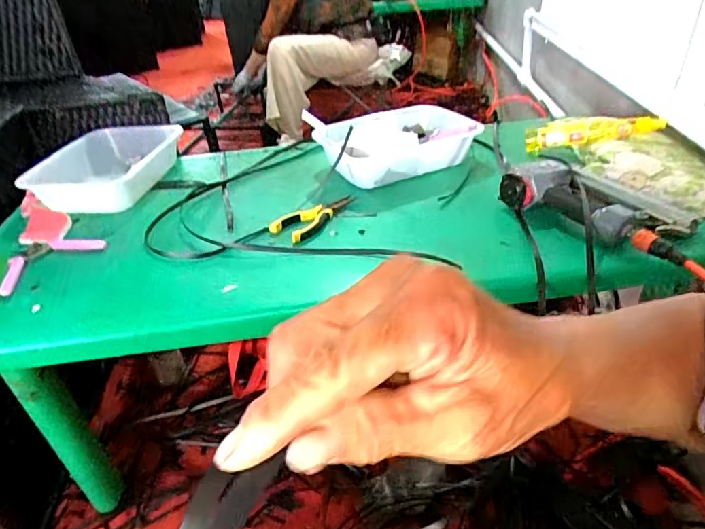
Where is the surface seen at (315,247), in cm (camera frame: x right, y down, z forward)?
(-5.5, -2.5, 72.3)

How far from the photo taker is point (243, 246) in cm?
72.2

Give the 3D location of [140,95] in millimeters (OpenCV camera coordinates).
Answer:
(-432, -344, 998)

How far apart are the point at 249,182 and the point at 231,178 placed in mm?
35

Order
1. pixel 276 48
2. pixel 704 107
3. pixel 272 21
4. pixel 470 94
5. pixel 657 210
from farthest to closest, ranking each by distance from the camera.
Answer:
pixel 470 94, pixel 272 21, pixel 276 48, pixel 704 107, pixel 657 210

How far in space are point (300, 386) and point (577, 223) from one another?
2.263 feet

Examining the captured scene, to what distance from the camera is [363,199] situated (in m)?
0.824

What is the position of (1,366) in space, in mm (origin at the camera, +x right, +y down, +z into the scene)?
(-437, 127, 608)

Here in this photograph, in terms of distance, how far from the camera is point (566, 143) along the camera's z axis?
885 mm

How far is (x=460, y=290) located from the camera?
145 millimetres

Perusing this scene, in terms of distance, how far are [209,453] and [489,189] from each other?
750mm

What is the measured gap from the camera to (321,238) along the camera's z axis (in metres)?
0.746

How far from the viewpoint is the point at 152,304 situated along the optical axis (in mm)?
636

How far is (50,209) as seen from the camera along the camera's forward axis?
0.879 meters

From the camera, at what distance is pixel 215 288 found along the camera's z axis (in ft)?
2.170

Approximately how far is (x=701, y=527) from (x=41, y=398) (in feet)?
3.405

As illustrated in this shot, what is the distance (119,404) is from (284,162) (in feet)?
2.339

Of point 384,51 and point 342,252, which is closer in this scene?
point 342,252

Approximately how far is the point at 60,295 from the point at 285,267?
0.307 meters

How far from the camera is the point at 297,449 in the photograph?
0.143 metres

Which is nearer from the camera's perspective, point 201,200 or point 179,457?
point 201,200

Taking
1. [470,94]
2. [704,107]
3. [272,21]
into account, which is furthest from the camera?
[470,94]

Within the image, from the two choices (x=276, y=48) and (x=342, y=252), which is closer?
(x=342, y=252)
